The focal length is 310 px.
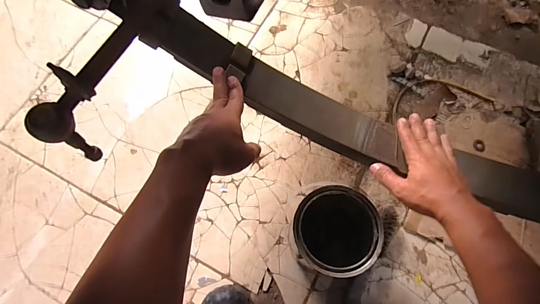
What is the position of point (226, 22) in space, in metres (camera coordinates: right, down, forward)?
(-0.120, -0.352, 0.853)

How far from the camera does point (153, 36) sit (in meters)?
0.39

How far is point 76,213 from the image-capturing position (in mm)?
694

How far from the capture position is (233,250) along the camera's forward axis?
66.4cm

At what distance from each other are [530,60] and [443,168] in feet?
2.24

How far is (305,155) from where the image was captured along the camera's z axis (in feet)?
2.40

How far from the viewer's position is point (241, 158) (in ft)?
1.12

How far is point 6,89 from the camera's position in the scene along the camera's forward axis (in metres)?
0.79

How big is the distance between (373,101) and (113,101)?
63.9cm

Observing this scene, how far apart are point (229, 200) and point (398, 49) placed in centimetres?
57.7

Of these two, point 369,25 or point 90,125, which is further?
point 369,25

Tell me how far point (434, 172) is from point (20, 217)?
818 millimetres

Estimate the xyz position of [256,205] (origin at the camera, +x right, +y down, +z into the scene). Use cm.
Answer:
(-3.1, 11.9, 69.7)

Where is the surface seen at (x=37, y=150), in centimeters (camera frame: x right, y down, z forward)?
(-54.7, -0.2, 73.5)

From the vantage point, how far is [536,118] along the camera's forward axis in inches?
28.82

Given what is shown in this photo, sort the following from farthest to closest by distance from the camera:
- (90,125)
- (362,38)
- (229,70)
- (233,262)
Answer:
(362,38), (90,125), (233,262), (229,70)

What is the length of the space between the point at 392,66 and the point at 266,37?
0.34m

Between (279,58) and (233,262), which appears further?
(279,58)

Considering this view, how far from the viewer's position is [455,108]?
752 mm

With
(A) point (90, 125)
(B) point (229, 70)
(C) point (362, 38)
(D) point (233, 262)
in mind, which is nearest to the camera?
(B) point (229, 70)

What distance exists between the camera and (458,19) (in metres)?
0.84

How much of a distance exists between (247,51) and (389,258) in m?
0.51

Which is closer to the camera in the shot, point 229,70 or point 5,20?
point 229,70
